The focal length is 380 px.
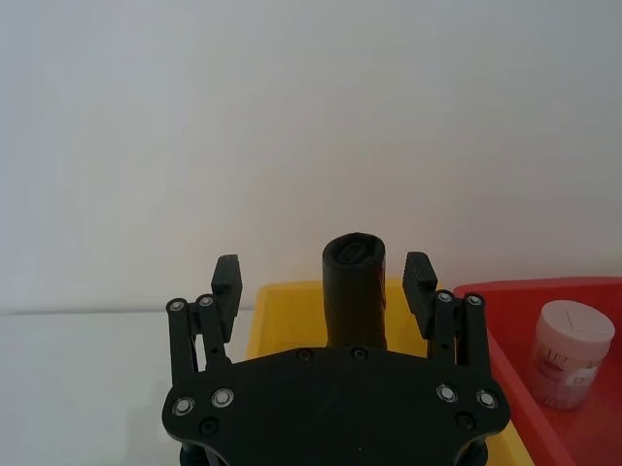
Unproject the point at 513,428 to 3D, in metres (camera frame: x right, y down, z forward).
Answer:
(0.133, 0.128, 0.248)

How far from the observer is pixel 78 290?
501mm

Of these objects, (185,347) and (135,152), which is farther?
(135,152)

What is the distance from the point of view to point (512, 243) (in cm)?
44.3

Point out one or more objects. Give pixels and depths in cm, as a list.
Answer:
- garbage bag [357, 292]: 24.9 cm

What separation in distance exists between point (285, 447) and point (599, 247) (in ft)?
1.586

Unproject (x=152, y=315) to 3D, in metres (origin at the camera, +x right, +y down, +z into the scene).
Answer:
(-0.206, 0.106, 0.497)

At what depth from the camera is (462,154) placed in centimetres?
40.0

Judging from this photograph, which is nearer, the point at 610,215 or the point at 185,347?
the point at 185,347

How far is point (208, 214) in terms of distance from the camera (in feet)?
1.462

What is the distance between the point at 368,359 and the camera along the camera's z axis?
0.123 metres

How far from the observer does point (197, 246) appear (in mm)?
465

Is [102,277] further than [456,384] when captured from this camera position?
Yes

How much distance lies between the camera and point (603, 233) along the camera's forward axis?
43.0cm

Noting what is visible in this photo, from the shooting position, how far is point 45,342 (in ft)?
1.479

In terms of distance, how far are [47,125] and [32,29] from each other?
0.091 meters

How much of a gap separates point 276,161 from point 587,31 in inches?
12.29

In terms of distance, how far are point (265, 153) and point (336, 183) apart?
3.27 inches
